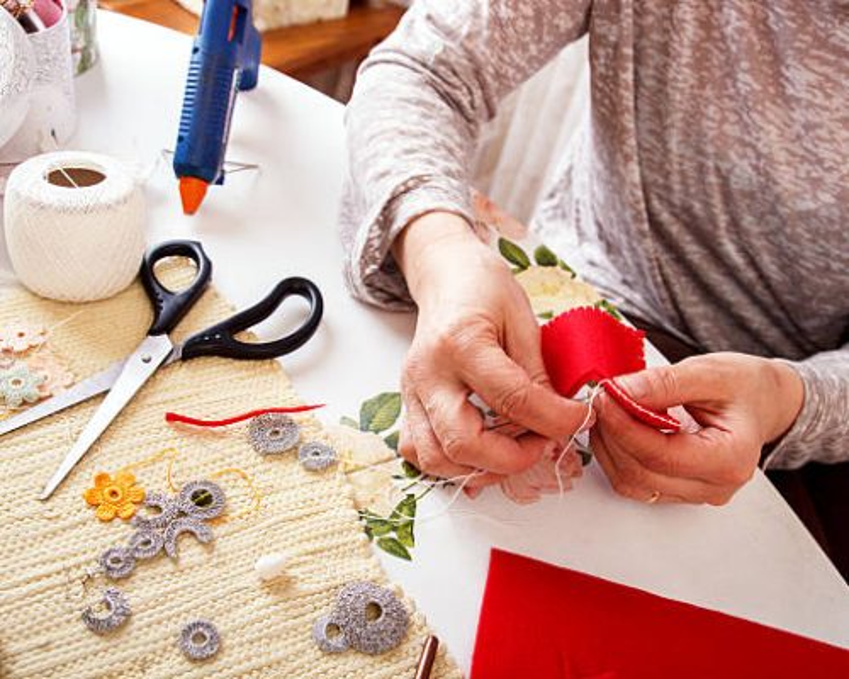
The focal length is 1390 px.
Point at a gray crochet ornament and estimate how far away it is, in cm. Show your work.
Pixel: (364, 620)
Opposite edges: (313, 634), (406, 610)
Size in pixels = √((406 - 313)² + (634 - 610)²) = 96 px
True size ≈ 5.1 cm
Distance from the camera = focal length × true size / size in pixels = 1390 × 5.1 / 96 = 73.8 cm
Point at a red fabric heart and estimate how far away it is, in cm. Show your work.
Pixel: (596, 359)
Opposite edges: (549, 321), (680, 426)
Size in pixels = √((680 - 549)² + (426 - 321)²) = 168 px
True size ≈ 10.0 cm
Distance from the camera = focal length × true size / size in pixels = 1390 × 10.0 / 168 = 82.7 cm
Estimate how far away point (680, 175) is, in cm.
108.0
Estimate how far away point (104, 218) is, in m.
0.818
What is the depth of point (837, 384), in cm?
92.7
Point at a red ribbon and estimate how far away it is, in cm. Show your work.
Pixel: (235, 418)
Opposite edges: (167, 421), (323, 406)
Size in pixels = √((323 - 167)² + (421 - 406)²) = 157 px
True size ≈ 9.1 cm
Distance from the camera = focal length × true size / size in pixels = 1390 × 9.1 / 157 = 80.6 cm
